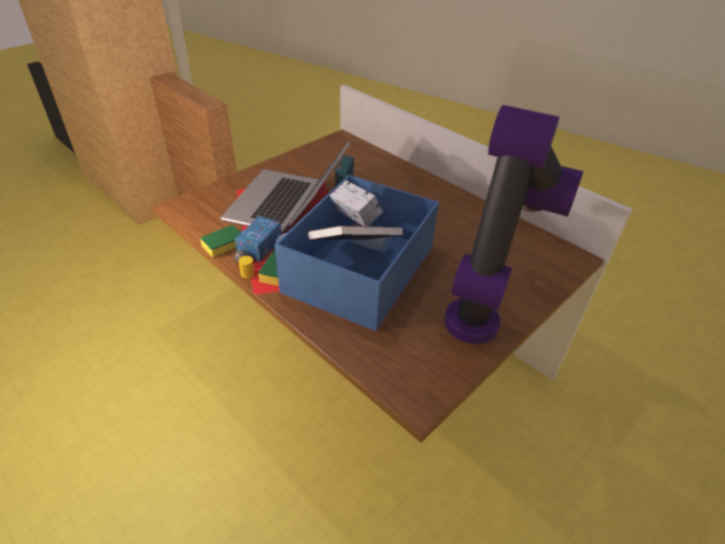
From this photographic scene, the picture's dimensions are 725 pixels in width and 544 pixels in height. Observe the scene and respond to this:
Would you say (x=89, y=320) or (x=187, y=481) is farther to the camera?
(x=89, y=320)

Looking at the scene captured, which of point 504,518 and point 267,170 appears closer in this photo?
point 504,518

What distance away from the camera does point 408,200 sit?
1.536m

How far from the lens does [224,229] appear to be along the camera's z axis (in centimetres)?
158.4

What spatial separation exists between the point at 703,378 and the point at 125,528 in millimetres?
2131

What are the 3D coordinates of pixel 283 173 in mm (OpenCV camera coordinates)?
(-292, -362, 1886)

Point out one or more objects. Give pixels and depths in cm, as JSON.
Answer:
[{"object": "box", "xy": [259, 238], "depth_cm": 151.1}, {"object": "book", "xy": [354, 232], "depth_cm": 130.4}, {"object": "laptop", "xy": [275, 197], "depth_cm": 176.6}, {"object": "sponge", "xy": [220, 240], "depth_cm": 154.3}]

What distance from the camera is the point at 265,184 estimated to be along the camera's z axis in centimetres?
182.6

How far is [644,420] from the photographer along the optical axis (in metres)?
1.863

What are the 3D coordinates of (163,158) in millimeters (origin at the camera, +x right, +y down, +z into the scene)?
(-990, -566, 2552)

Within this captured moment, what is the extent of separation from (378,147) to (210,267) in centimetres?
97.3

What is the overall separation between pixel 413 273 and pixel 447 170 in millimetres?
561

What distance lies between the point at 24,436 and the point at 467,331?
5.023ft

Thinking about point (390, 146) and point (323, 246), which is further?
point (390, 146)

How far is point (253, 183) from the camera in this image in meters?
1.828

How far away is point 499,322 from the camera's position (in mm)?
1329

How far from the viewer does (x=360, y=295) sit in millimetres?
1281

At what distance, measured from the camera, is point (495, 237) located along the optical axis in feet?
3.809
